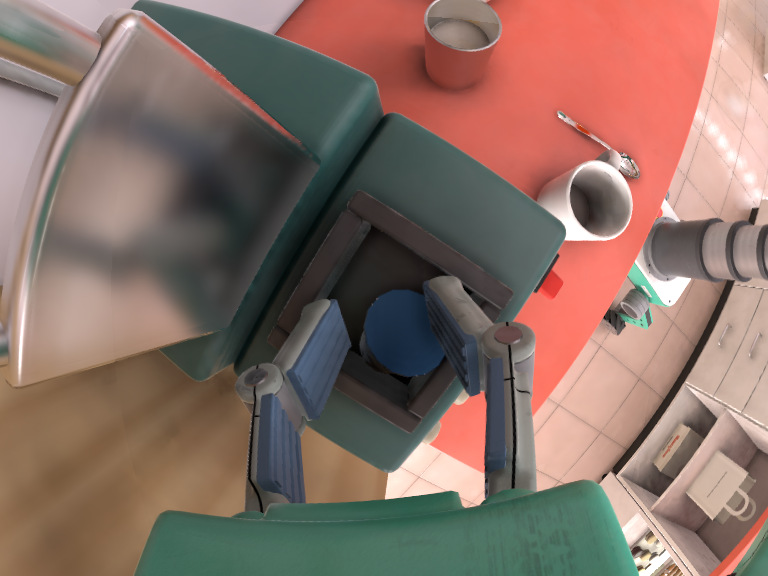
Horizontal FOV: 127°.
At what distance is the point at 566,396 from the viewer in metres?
1.28

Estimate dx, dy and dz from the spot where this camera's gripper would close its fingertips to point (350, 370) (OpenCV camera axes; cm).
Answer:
(-1.6, 2.3, 2.8)

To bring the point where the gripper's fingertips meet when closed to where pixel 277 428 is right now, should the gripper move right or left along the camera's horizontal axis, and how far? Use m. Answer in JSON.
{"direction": "left", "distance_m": 0.027}

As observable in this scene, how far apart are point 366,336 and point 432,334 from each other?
3.0 centimetres

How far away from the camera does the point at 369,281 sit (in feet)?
0.58

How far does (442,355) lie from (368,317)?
36 mm

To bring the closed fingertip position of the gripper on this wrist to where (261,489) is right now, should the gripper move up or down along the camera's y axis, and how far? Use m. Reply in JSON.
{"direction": "down", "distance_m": 0.030}

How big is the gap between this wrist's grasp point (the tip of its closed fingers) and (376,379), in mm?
47

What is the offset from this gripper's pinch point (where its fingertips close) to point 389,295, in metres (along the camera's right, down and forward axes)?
(0.002, -0.012, 0.020)

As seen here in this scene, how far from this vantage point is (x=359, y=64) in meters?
0.38

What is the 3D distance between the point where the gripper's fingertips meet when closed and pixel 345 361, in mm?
44

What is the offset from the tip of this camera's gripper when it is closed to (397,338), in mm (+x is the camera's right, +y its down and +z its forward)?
(5, 6, 13)

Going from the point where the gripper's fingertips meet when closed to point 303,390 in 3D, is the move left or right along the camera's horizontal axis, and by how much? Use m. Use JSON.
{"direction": "left", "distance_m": 0.025}

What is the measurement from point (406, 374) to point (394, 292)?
1.39 inches

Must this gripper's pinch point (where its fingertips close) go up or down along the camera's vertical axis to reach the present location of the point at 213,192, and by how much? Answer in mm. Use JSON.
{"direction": "up", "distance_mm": 40}

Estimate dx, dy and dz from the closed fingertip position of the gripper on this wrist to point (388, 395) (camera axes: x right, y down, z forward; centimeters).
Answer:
(0.2, 3.4, 2.7)

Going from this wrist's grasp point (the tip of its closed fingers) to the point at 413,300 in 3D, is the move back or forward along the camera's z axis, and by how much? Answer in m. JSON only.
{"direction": "forward", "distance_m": 0.023}

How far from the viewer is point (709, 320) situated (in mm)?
1174

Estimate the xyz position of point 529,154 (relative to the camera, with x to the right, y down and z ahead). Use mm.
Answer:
(177, -162, 375)

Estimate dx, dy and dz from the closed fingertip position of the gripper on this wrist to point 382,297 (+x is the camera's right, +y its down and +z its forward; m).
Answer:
(-0.001, -0.011, 0.019)
